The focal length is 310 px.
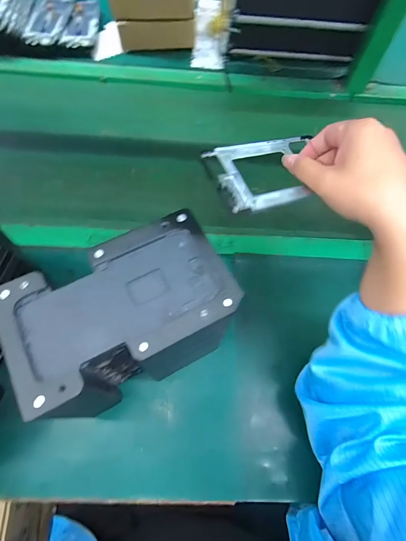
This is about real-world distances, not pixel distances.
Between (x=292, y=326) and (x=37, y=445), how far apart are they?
13.49 inches

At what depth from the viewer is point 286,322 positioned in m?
0.431

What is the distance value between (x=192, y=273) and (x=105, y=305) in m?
0.081

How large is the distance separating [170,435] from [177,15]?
74.6cm

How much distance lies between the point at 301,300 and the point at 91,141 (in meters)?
0.765

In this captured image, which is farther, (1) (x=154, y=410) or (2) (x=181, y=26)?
(2) (x=181, y=26)

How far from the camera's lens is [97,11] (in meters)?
0.684

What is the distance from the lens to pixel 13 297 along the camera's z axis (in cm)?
25.9

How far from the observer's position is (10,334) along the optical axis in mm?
246

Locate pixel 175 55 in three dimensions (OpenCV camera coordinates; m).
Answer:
(-0.061, -0.469, 0.681)

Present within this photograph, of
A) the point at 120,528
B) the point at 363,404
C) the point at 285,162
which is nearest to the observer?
the point at 363,404

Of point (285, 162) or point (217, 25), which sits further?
point (217, 25)

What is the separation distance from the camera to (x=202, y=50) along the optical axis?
0.686 meters

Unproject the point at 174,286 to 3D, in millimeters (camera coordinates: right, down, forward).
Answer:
(-26, 14, 281)

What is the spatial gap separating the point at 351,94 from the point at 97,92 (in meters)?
0.592

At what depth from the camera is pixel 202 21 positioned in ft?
2.424

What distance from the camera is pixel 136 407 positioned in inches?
14.85

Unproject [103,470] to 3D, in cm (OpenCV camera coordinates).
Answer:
(-11.3, 22.7, 35.3)

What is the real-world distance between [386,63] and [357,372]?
2.472ft

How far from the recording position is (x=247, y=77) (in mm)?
692

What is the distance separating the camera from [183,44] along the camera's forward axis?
0.666m

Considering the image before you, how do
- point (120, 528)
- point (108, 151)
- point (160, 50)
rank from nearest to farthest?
1. point (120, 528)
2. point (160, 50)
3. point (108, 151)

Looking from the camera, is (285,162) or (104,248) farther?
(285,162)
